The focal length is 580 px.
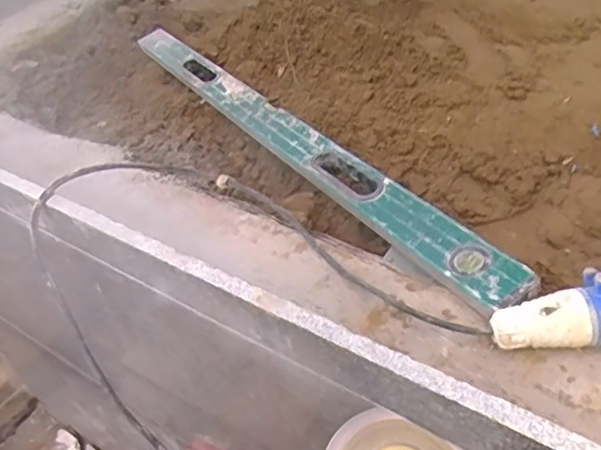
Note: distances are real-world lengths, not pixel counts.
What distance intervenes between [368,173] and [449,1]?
0.643m

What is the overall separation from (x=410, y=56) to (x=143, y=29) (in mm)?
652

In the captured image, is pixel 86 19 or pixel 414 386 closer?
pixel 414 386

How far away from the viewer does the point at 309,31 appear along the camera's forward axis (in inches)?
41.20

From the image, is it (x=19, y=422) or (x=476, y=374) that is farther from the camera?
(x=19, y=422)

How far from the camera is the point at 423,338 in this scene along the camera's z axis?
0.549 m

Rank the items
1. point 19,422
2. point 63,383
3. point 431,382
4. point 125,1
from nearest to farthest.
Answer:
point 431,382 → point 125,1 → point 63,383 → point 19,422

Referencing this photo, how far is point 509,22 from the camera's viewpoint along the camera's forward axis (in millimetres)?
1128

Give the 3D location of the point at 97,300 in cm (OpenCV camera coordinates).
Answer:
(-24.6, 9.2, 70.6)

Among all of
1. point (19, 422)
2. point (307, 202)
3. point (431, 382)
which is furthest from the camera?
point (19, 422)

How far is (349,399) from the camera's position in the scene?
46.6cm

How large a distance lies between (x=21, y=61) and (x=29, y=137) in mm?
437

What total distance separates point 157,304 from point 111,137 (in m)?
0.472

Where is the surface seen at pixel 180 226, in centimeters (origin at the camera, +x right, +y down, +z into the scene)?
(-14.8, 0.2, 72.0)

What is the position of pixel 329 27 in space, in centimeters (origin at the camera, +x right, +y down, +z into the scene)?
(5.2, -35.4, 104.3)

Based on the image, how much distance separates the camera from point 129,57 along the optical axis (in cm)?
125.1

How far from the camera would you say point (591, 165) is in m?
0.874

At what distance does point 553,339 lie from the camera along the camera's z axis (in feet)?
1.615

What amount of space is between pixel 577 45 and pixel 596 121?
23.0cm

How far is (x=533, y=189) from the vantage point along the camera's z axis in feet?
2.799

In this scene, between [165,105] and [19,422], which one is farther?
[19,422]

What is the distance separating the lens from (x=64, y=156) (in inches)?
33.30

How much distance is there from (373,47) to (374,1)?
0.374ft
